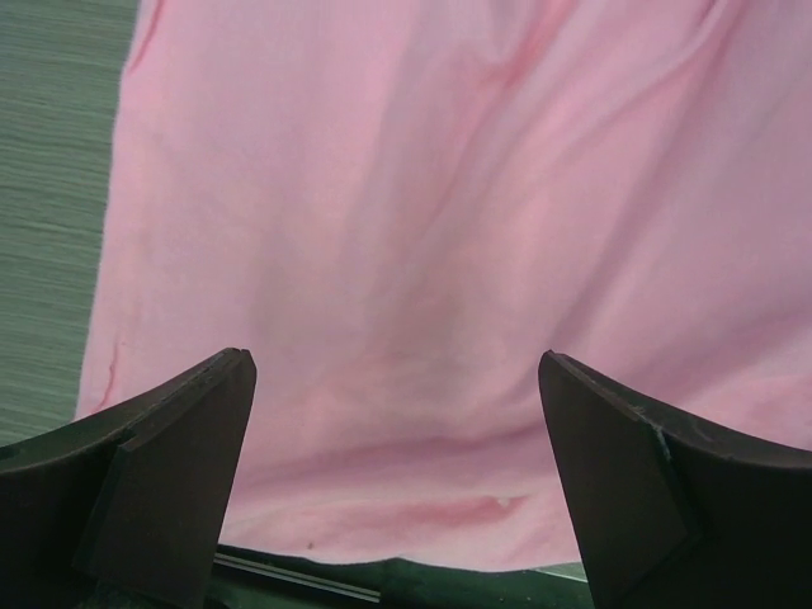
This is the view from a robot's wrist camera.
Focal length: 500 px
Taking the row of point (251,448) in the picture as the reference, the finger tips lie above it.
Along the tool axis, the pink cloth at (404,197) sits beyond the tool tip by 10.3 cm.
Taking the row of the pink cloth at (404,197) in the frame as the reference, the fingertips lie below it.
